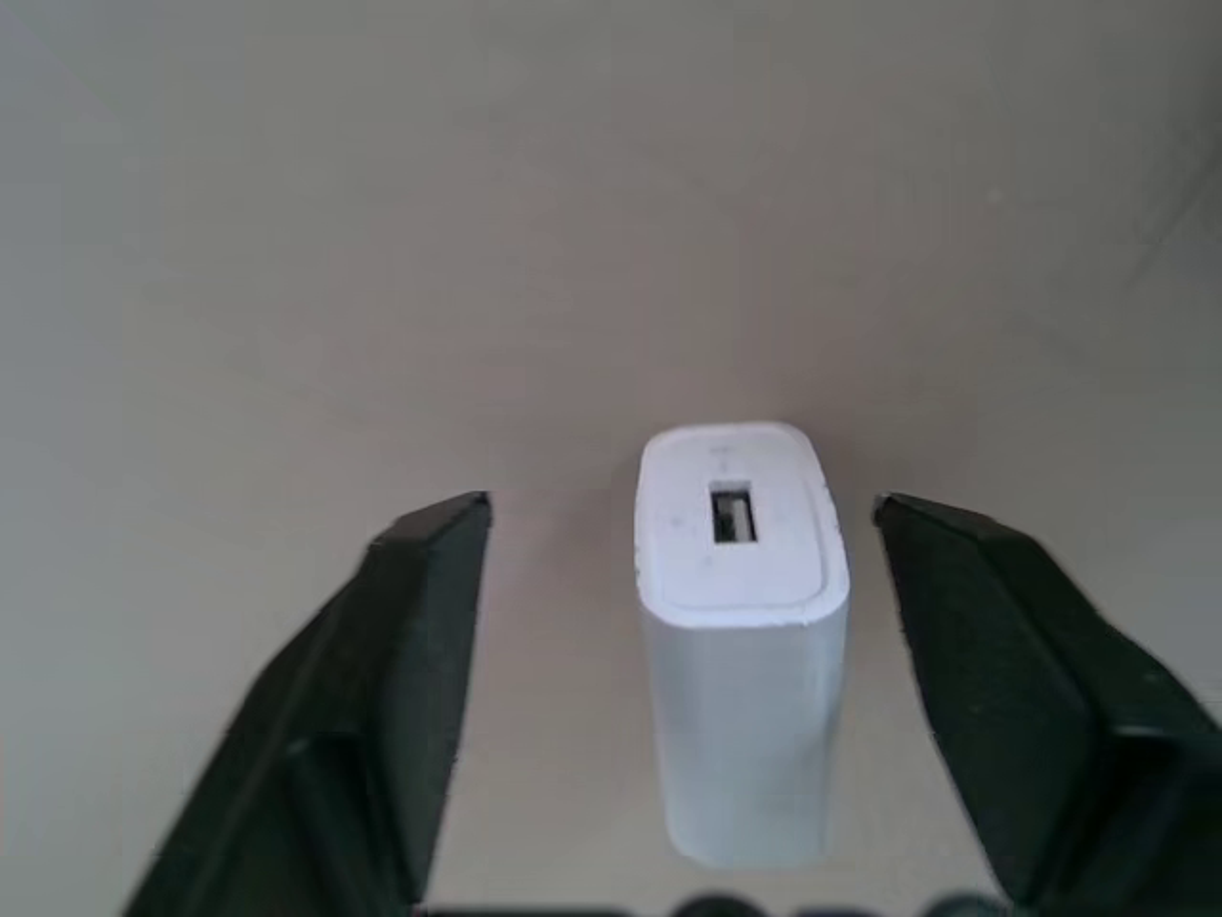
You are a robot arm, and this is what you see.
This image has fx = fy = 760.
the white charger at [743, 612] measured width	2.3 centimeters.
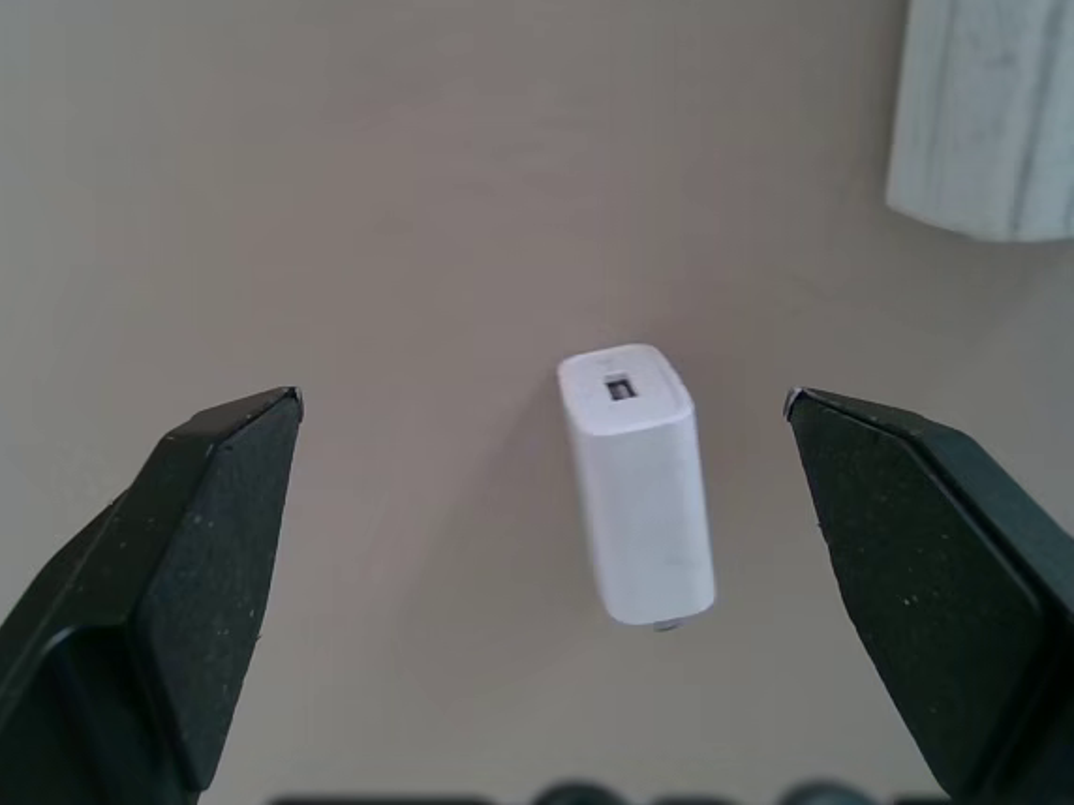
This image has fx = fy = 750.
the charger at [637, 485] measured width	2.4 centimeters.
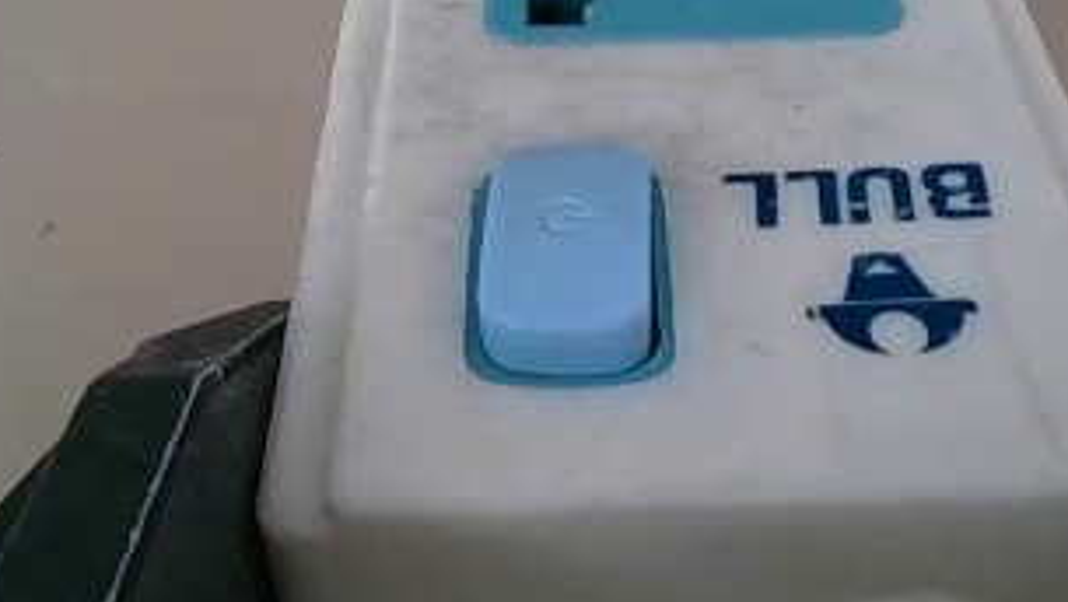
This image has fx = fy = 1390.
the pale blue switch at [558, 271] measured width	1.1 centimeters.
